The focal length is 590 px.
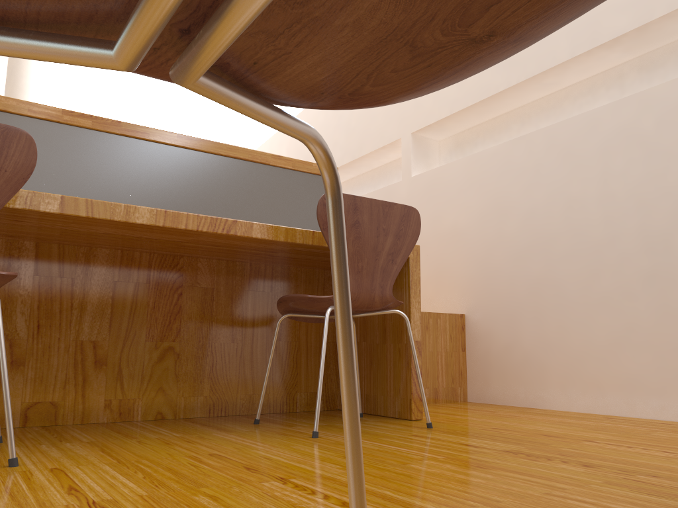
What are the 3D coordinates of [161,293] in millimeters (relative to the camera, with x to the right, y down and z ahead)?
(-608, 135, 2017)

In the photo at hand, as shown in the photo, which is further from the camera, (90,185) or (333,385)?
(333,385)

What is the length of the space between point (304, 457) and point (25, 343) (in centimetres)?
102

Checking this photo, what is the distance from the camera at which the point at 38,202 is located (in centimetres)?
143

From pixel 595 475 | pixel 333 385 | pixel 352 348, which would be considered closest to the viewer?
pixel 352 348

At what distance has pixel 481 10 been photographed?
24 cm

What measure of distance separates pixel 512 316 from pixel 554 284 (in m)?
0.26

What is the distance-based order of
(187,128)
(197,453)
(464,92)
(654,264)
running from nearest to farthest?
(197,453) < (654,264) < (464,92) < (187,128)

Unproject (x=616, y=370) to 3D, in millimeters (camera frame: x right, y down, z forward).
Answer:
(1035, 437, 2194)

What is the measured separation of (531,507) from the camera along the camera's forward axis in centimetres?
86

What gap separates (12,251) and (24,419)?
504mm

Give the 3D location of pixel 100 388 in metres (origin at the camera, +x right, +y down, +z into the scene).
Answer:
(-0.76, 0.43, 1.87)

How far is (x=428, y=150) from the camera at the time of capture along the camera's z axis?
3412mm

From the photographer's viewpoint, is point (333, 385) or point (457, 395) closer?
point (333, 385)

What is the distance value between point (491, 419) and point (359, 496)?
175 centimetres

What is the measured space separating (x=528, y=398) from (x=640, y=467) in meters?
1.36

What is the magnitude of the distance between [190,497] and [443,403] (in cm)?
192

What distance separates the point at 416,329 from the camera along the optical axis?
2.04 m

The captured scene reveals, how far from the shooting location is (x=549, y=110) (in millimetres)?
2829

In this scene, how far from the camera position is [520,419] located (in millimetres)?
2053

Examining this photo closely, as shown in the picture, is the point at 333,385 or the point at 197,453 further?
the point at 333,385

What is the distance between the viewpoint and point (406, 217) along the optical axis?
185 centimetres

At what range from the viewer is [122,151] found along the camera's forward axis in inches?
80.9
